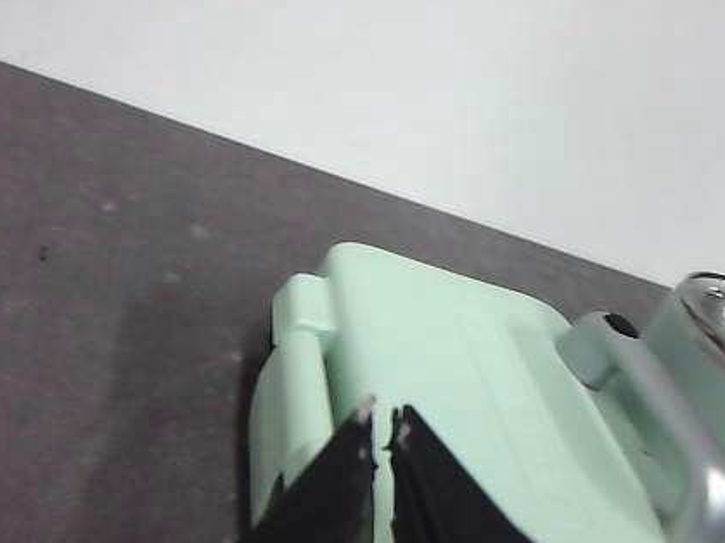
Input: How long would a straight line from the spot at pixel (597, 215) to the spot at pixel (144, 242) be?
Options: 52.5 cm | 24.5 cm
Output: 52.5 cm
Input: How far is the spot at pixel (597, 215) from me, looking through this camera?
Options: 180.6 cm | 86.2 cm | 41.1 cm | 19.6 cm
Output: 86.2 cm
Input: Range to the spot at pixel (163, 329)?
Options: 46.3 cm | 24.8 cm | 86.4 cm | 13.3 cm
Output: 46.3 cm
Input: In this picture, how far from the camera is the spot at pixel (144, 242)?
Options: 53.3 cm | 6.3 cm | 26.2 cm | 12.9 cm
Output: 53.3 cm
